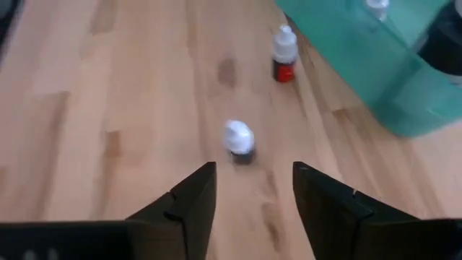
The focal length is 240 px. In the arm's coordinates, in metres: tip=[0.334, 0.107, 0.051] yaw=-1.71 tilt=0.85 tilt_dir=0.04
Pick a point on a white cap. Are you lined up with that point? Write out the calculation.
White cap: at (240, 141)
Where the gripper would land, going straight down: (268, 197)
Gap right in the picture ≈ -0.013 m
Gap up in the picture ≈ 0.024 m
Picture right, in the arm's axes = (cos(yaw), sin(yaw)) = (cos(-1.71), sin(-1.71)) = (-0.139, -0.990)
Picture up, in the arm's axes = (-sin(yaw), cos(yaw)) = (0.990, -0.139)
Move = gap right × picture right + gap up × picture up = -0.013 × (-0.139, -0.990) + 0.024 × (0.990, -0.139) = (0.026, 0.010) m
Target = tip + move = (0.334, 0.107) + (0.026, 0.010) = (0.360, 0.117) m
Distance to move = √(0.026² + 0.010²) = 0.028 m
Lined up (within 0.02 m)? 0.028 ≥ 0.02, so no
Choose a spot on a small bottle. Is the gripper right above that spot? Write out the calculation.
Small bottle: at (284, 51)
Where the gripper would land, going straight down: (268, 197)
Gap right in the picture ≈ 0.020 m
Gap up in the picture ≈ 0.095 m
Picture right, in the arm's axes = (cos(yaw), sin(yaw)) = (cos(-1.71), sin(-1.71)) = (-0.139, -0.990)
Picture up, in the arm's axes = (-sin(yaw), cos(yaw)) = (0.990, -0.139)
Move = gap right × picture right + gap up × picture up = 0.020 × (-0.139, -0.990) + 0.095 × (0.990, -0.139) = (0.091, -0.033) m
Target = tip + move = (0.334, 0.107) + (0.091, -0.033) = (0.425, 0.074) m
Distance to move = √(0.091² + (-0.033)²) = 0.097 m
Lined up (within 0.02 m)? 0.097 ≥ 0.02, so no
